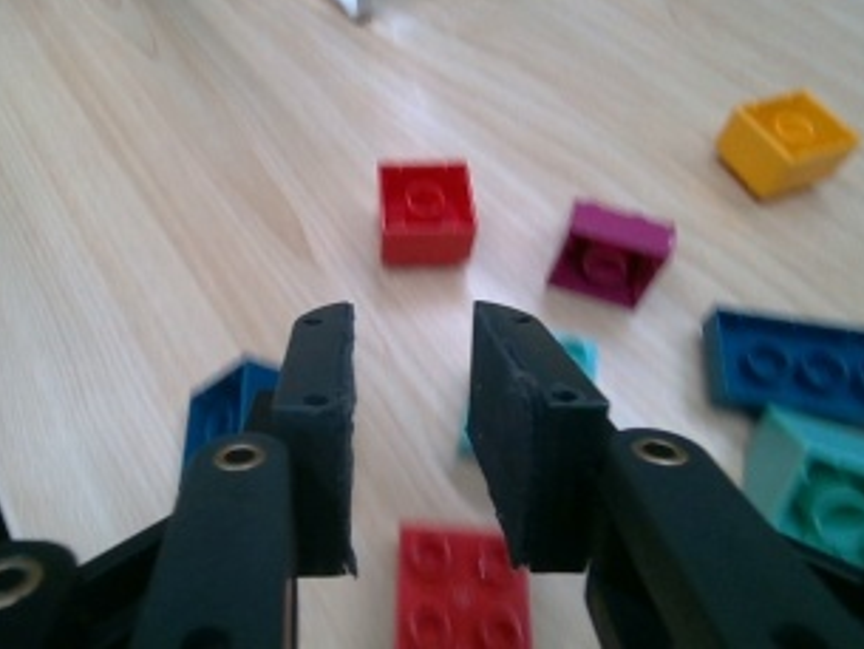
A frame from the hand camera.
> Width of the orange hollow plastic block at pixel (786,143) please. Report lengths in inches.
My estimate is 1.6 in.
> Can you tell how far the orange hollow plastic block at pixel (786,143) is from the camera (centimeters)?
Approximately 22.8 cm.
